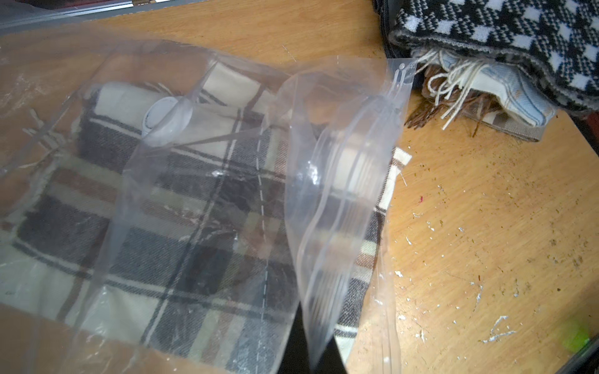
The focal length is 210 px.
I want to know how far pixel <541, 18> is from pixel <531, 139>. In mm, please. Return JSON. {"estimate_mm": 200}
From where the camera sits, does pixel <321, 37> lie nearer than pixel <476, 312>? Return JSON. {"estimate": false}
I want the one farther from the camera, pixel <531, 139> or pixel <541, 18>. Return JSON. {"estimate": "pixel <531, 139>"}
Pixel <414, 233> or pixel <284, 331>, which one's closer? Return JSON. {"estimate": "pixel <284, 331>"}
